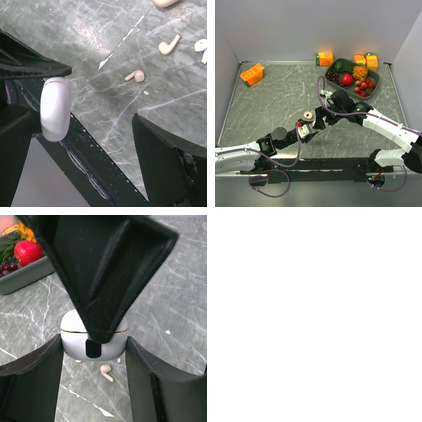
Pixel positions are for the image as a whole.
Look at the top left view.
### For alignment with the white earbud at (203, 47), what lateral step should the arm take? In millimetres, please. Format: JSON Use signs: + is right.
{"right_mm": 152}

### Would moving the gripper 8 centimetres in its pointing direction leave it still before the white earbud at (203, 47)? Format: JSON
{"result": true}

